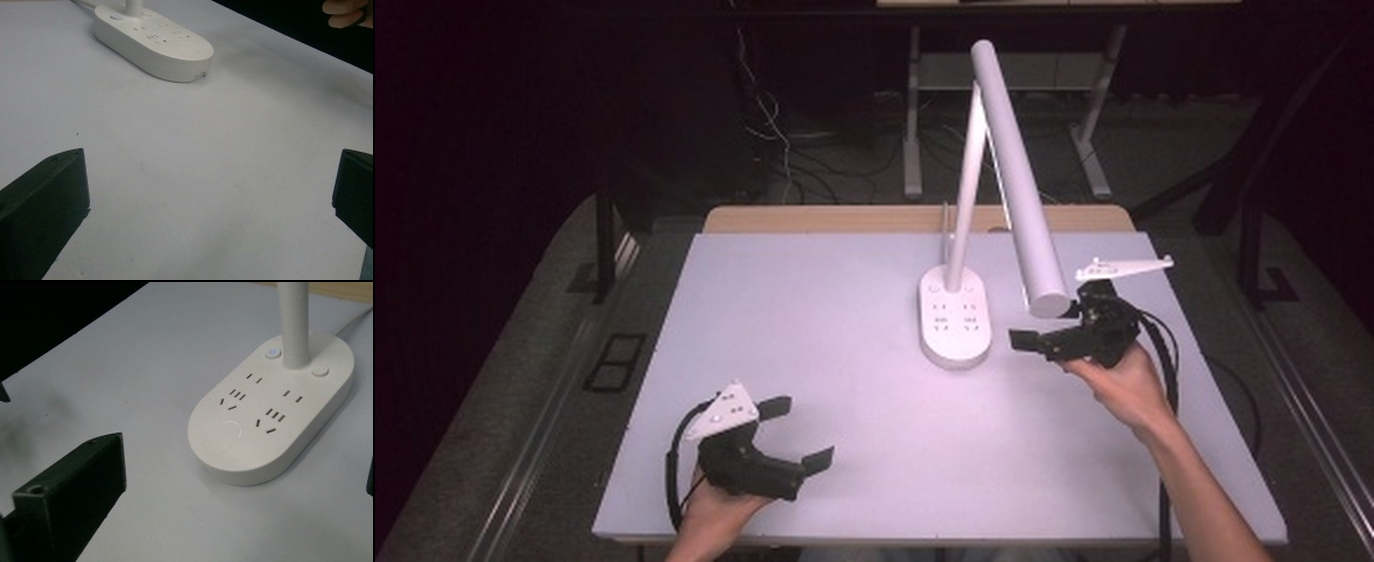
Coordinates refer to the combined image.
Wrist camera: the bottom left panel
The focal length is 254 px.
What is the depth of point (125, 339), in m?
0.423
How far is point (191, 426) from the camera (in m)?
0.229
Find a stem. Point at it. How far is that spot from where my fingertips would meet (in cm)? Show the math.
Where the fingertips would meet: at (239, 436), depth ~ 11.2 cm
Stem: at (293, 322), depth ~ 19.7 cm
Forward = object depth - fingertip depth = 19.7 - 11.2 = 8.5 cm
Right of the fingertips ~ 4.8 cm
Down from the fingertips ~ -8.4 cm
Total distance = sqrt(forward**2 + right**2 + down**2) = sqrt(8.5**2 + 4.8**2 + (-8.4)**2) = 12.9 cm
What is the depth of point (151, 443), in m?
0.272
